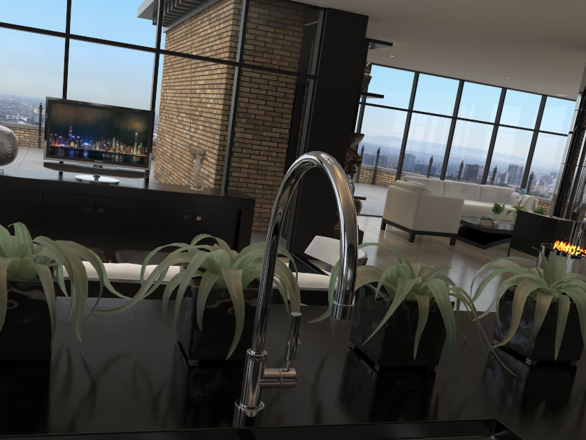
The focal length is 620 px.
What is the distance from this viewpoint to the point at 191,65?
649 cm

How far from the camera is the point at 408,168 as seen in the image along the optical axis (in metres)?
12.1

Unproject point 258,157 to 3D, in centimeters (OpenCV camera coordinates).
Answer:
(-39, -68, 692)

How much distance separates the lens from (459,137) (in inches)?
487

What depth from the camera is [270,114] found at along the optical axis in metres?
6.87

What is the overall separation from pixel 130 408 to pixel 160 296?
1871 millimetres

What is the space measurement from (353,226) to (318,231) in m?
6.57

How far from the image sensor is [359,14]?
6.90m

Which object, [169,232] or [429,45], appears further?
[429,45]

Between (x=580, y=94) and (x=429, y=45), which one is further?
(x=429, y=45)

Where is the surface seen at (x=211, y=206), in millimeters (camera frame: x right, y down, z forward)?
(-795, -127, 6029)

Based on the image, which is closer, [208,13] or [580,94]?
[208,13]

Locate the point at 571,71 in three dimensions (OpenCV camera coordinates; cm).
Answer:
(392, -207, 909)

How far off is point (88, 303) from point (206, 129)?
5.46m

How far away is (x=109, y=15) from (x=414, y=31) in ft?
11.4

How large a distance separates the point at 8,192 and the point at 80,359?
16.2ft

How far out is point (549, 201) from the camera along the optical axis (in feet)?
44.1

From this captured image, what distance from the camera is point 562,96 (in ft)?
42.0

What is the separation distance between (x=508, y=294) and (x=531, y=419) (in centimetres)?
43

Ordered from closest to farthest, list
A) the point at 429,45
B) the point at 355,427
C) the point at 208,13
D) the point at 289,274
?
the point at 355,427
the point at 289,274
the point at 208,13
the point at 429,45

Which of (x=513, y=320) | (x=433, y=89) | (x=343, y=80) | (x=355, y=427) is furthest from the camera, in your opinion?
(x=433, y=89)

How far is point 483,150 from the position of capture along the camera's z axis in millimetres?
12624

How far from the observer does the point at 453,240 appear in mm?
9817
